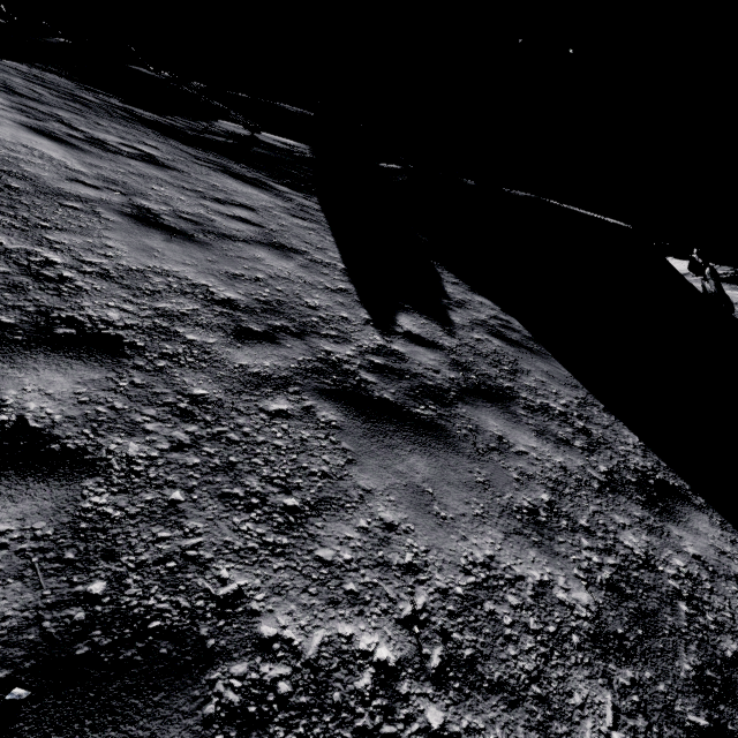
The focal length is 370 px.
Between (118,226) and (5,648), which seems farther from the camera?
(118,226)

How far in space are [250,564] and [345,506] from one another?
67 centimetres

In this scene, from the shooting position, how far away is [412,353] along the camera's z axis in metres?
4.61

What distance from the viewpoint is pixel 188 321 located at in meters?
3.39

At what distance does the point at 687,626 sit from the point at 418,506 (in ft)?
6.79

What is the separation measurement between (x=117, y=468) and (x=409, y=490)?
5.96 ft

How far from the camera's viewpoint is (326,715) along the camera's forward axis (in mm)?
1475

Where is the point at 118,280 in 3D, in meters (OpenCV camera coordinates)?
(-2.39, -0.84, 3.52)

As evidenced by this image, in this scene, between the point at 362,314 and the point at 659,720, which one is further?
the point at 362,314

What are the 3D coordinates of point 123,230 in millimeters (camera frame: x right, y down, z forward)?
(-3025, -1715, 4555)

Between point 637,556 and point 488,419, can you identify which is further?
point 488,419

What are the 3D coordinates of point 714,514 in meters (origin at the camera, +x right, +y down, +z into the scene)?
(3.85, 1.62, 4.11)

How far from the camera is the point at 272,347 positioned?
3551mm

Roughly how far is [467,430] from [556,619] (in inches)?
66.0

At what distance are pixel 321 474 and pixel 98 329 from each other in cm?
207

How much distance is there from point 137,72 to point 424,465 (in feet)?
93.5

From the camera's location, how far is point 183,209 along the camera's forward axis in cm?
608

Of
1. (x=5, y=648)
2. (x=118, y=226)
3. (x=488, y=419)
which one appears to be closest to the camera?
(x=5, y=648)

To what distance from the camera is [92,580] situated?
155 cm

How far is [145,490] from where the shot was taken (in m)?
1.95

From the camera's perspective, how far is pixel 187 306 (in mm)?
3607

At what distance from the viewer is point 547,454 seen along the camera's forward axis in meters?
3.82

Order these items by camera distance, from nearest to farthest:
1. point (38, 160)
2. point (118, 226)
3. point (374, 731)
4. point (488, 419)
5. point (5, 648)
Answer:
1. point (5, 648)
2. point (374, 731)
3. point (488, 419)
4. point (118, 226)
5. point (38, 160)
